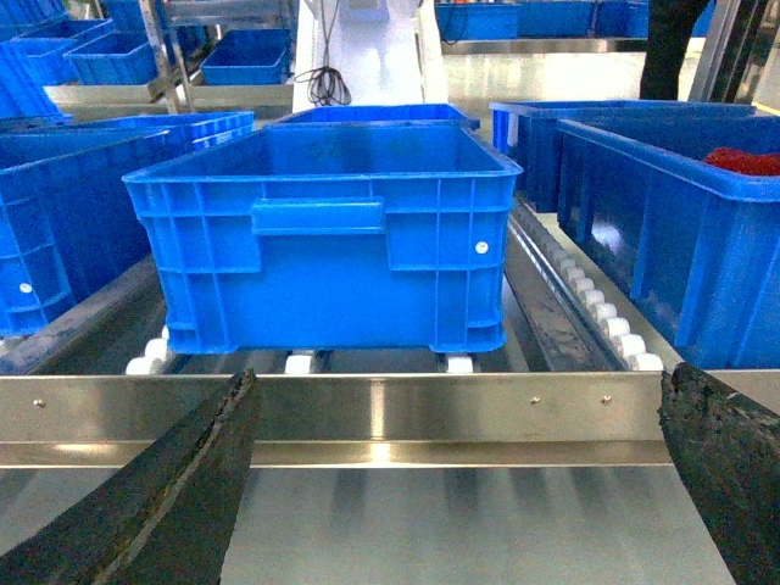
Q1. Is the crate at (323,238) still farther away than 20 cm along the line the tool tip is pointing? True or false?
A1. true

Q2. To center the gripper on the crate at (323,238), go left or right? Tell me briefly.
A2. The answer is left.

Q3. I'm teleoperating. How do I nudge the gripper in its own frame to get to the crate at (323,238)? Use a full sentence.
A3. You'd move 7.3 cm to the left, 8.0 cm down and 28.7 cm forward.

